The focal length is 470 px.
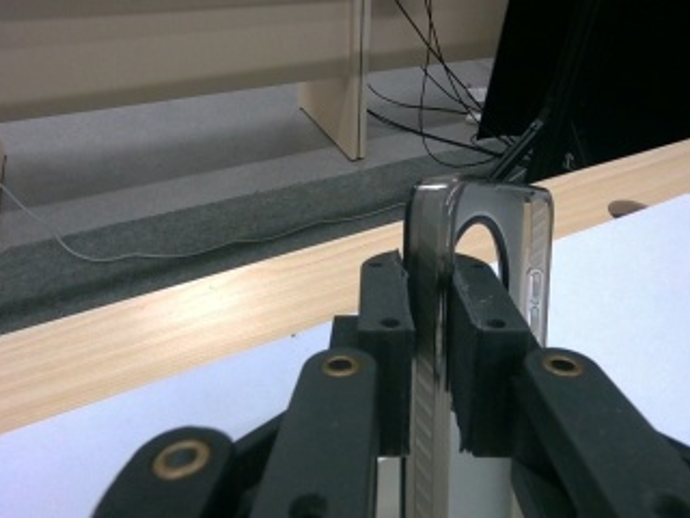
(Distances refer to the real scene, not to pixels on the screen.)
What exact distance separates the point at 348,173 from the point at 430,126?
0.504 meters

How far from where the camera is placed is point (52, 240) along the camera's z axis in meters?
1.447

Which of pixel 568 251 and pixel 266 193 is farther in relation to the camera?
pixel 266 193

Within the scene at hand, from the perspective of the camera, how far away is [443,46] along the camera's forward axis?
159.9cm

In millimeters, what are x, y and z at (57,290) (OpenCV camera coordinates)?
(-756, 83, 1295)

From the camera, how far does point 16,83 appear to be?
1.265 metres

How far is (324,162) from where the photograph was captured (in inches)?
69.84

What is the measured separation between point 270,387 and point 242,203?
53.51 inches

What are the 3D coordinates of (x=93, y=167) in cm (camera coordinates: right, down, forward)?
(-90.5, -33.2, 176.8)

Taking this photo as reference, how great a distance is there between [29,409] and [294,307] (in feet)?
0.546

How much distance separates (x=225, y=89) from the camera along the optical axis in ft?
4.773

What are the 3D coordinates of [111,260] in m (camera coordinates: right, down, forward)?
(-0.657, 0.003, 1.376)

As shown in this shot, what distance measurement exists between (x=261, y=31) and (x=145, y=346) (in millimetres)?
1288

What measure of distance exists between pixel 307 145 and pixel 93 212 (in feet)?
2.583

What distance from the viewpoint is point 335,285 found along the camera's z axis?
1.189ft

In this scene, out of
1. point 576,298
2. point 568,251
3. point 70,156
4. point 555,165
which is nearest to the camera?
point 576,298

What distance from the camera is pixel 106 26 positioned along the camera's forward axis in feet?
4.095

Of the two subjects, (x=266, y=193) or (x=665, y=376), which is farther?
(x=266, y=193)

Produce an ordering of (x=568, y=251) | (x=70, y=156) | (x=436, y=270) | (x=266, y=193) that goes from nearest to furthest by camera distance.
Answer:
(x=436, y=270)
(x=568, y=251)
(x=266, y=193)
(x=70, y=156)

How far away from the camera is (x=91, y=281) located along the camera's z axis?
1315mm

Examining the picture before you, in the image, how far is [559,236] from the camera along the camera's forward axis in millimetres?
404

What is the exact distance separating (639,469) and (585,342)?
270 mm

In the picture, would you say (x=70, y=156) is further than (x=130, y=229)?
Yes
